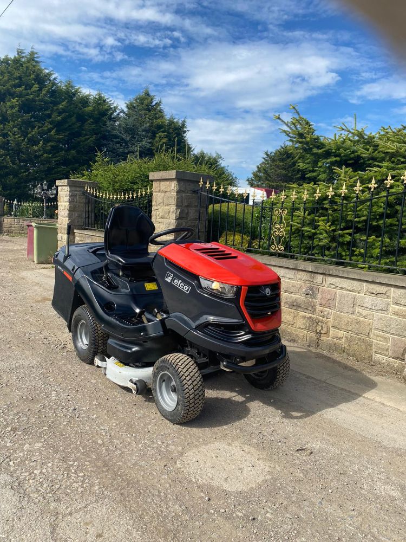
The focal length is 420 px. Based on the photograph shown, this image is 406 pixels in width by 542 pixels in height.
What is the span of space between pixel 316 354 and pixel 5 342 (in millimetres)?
3548

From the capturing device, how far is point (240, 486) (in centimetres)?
248

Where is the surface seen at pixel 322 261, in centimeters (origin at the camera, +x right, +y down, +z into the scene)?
(153, -12, 539)

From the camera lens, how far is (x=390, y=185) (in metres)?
4.67

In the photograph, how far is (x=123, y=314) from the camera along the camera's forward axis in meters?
3.73

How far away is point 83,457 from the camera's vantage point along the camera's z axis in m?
2.69

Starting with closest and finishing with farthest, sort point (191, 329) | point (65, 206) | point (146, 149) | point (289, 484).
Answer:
point (289, 484)
point (191, 329)
point (65, 206)
point (146, 149)

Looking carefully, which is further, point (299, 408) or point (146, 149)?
point (146, 149)

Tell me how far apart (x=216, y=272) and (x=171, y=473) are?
1.35 meters

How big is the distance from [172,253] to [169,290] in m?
0.30

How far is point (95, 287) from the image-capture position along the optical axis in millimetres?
3945

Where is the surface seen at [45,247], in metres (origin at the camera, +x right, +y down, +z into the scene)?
(-3.87, -0.58, 10.39)

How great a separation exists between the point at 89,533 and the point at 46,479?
1.76ft

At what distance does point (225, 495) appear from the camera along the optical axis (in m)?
2.41

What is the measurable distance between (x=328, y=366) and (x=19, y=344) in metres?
3.42

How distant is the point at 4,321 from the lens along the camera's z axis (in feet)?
18.1

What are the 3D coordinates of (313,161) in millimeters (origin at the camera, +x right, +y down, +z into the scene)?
(1934, -1906, 7379)

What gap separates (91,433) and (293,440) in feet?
4.71

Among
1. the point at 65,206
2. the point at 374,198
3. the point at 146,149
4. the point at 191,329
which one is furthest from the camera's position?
the point at 146,149

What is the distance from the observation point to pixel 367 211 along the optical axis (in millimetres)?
5023

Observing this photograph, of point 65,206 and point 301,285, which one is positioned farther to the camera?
point 65,206

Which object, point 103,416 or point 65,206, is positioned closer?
point 103,416

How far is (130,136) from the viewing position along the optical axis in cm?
2244
